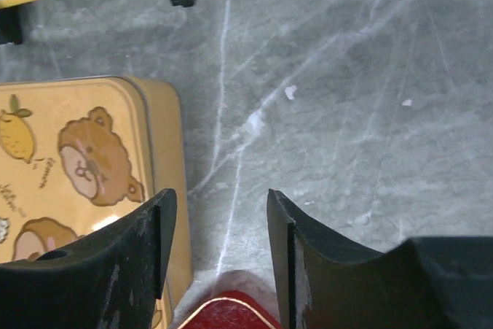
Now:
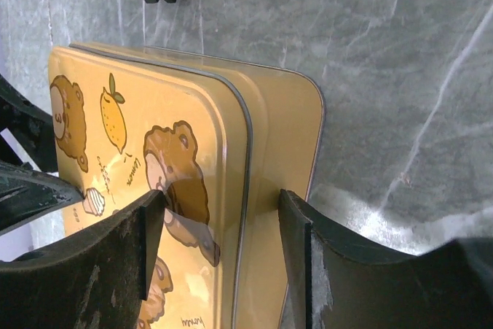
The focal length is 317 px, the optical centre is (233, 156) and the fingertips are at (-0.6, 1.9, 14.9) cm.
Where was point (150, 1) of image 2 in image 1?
[1, 40]
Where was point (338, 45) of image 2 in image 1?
[162, 43]
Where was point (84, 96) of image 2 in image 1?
out of view
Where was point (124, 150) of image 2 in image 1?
[33, 158]
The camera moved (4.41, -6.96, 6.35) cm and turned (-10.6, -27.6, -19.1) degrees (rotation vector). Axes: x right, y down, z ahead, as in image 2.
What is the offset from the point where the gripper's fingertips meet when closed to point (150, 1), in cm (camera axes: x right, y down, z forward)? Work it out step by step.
Same point in image 1: (1, 40)
Lens distortion: small
Without the rotation = (1, 40) rotated by (10.6, 27.6, 19.1) degrees = (224, -47)
Parallax in x = 224 - 150 = 74 px
Pixels from centre = 224 - 233 = -9 px
Depth = (focal length * move right - pixels from centre * move ahead) / parallax = (317 * 4.41 - (-9) * 6.35) / 74 = (1397.97 - (-57.15)) / 74 = 1455.12 / 74 = 19.7 cm
Right of the camera = (x - centre x) * depth / focal length = (150 - 233) * 19.7 / 317 = -5.2 cm
Down from the camera = (y - centre y) * depth / focal length = (1 - 156) * 19.7 / 317 = -9.6 cm
From the fingertips = (right, down, depth) - fingertips = (-5.2, -9.6, 19.7) - (-0.6, 1.9, 14.9) = (-4.6, -11.5, 4.8) cm
Would the fingertips close on that exact spot? no
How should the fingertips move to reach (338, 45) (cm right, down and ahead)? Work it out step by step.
Same point in image 1: (162, 43)
Lens distortion: small
Without the rotation = (162, 43) rotated by (10.6, 27.6, 19.1) degrees = (375, -27)
Parallax in y = -27 - 45 = -72 px
Pixels from centre = -27 - 156 = -183 px
Depth = (focal length * move down - pixels from centre * move ahead) / parallax = (317 * (-6.96) - (-183) * 6.35) / (-72) = (-2206.32 - (-1162.05)) / (-72) = -1044.27 / (-72) = 14.5 cm
Right of the camera = (x - centre x) * depth / focal length = (338 - 233) * 14.5 / 317 = 4.8 cm
Down from the camera = (y - centre y) * depth / focal length = (45 - 156) * 14.5 / 317 = -5.1 cm
From the fingertips = (right, down, depth) - fingertips = (4.8, -5.1, 14.5) - (-0.6, 1.9, 14.9) = (5.4, -7.0, -0.4) cm
Would the fingertips close on that exact spot? no
